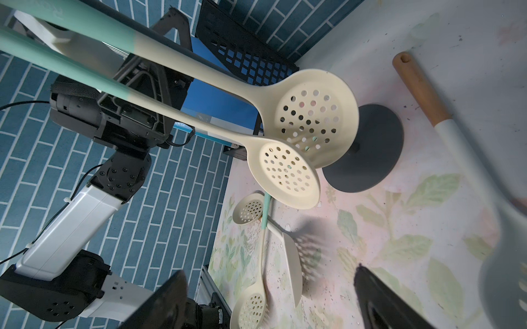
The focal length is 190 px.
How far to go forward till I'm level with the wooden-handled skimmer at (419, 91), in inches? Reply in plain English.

Moving straight along its axis, the tool tip reaches the level of the wooden-handled skimmer at (419, 91) after 7.5in.

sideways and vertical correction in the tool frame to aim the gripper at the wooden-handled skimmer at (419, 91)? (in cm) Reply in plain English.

Aligning the claw with the wooden-handled skimmer at (419, 91) in gripper coordinates takes 19.1cm right and 6.7cm up.

